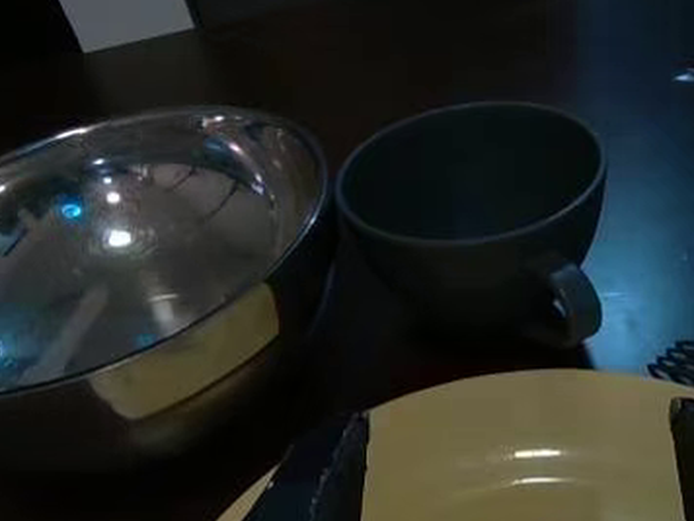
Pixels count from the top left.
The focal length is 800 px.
Out of point (540, 477) and point (197, 131), the one further from the camera is point (197, 131).
Point (197, 131) and point (554, 252) are 164 mm apart.
The depth of point (648, 98) is 419 mm.
